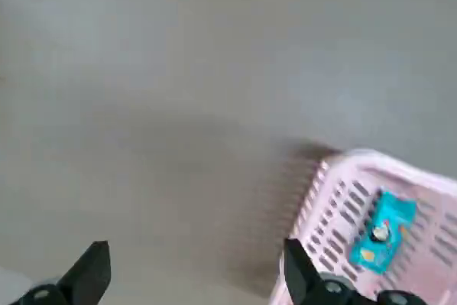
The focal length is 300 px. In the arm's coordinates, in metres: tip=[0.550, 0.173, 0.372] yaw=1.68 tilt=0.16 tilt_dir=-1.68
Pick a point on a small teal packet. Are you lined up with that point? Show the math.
Small teal packet: at (373, 253)
Going straight down, the gripper lands at: (244, 152)
Error right in the image ≈ 0.210 m
Error up in the image ≈ -0.157 m
Image right, in the arm's axes = (cos(yaw), sin(yaw)) = (cos(1.68), sin(1.68)) = (-0.109, 0.994)
Image up, in the arm's axes = (-sin(yaw), cos(yaw)) = (-0.994, -0.109)
Move = error right × image right + error up × image up = 0.210 × (-0.109, 0.994) + (-0.157) × (-0.994, -0.109) = (0.133, 0.226) m
Goal = tip + move = (0.550, 0.173) + (0.133, 0.226) = (0.683, 0.399) m
Distance to move = √(0.133² + 0.226²) = 0.262 m
Lined up (within 0.02 m)? 0.262 ≥ 0.02, so no
